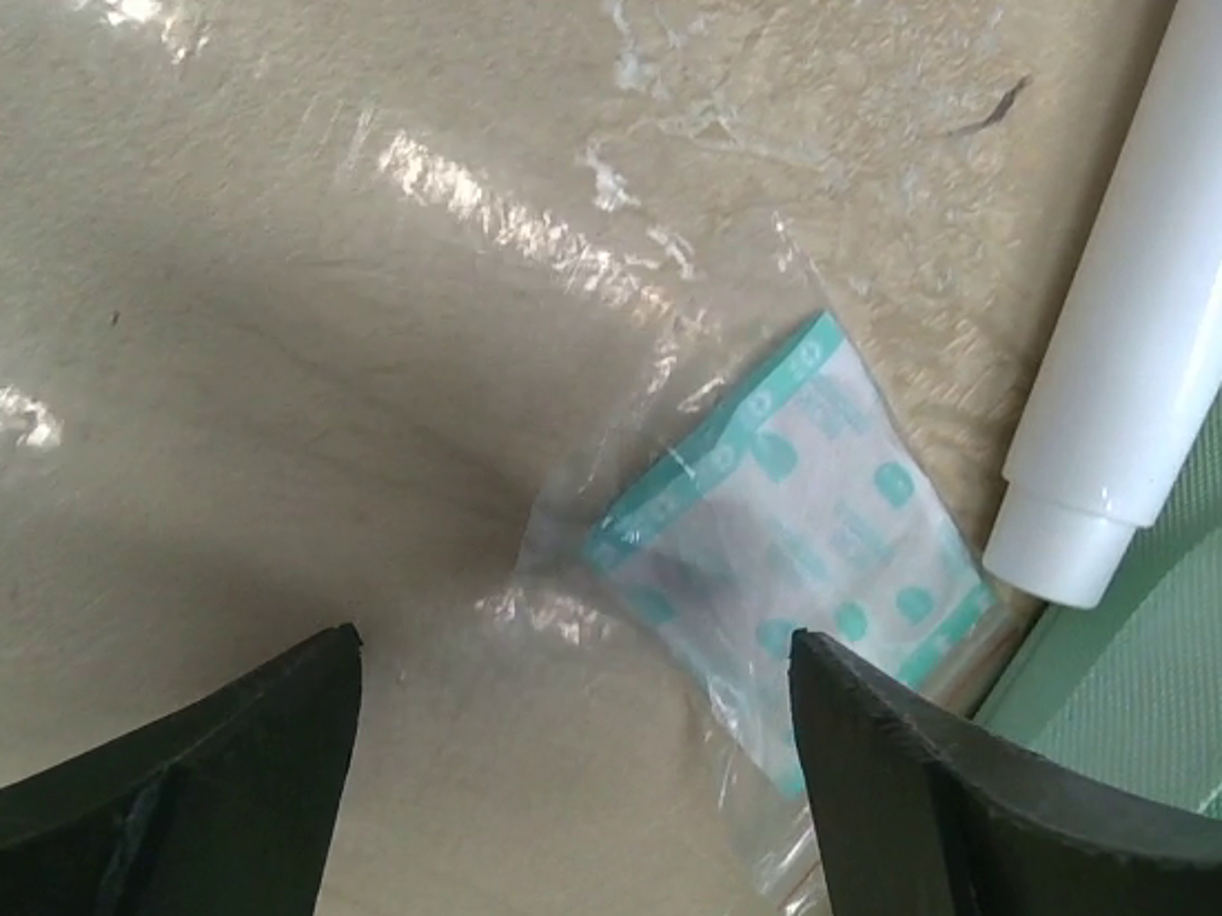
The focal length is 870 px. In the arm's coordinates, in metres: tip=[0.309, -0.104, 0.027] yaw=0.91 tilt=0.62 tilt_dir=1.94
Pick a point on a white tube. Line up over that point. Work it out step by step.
White tube: at (1214, 178)
Going straight down, the gripper lands at: (544, 609)
Gap right in the image ~ 0.117 m
Gap up in the image ~ 0.079 m
Image right, in the arm's axes = (cos(yaw), sin(yaw)) = (cos(0.91), sin(0.91)) = (0.614, 0.790)
Image up, in the arm's axes = (-sin(yaw), cos(yaw)) = (-0.790, 0.614)
Move = gap right * image right + gap up * image up = 0.117 * (0.614, 0.790) + 0.079 * (-0.790, 0.614) = (0.009, 0.141) m
New position = tip + move = (0.309, -0.104) + (0.009, 0.141) = (0.318, 0.037) m
Length of the move = sqrt(0.009**2 + 0.141**2) = 0.141 m
Already lined up (within 0.02 m)? 0.141 >= 0.02, so no
